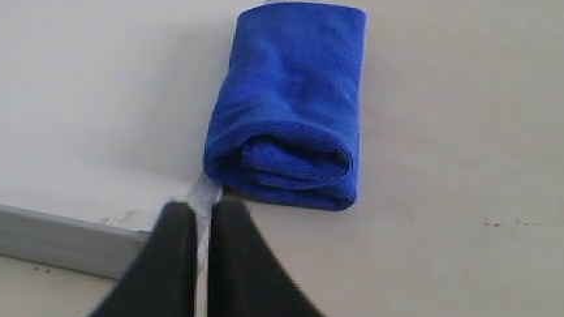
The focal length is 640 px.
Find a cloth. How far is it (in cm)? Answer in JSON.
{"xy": [282, 141], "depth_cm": 32.8}
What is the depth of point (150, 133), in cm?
38.7
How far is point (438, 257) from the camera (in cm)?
30.5
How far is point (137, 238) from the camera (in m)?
0.31
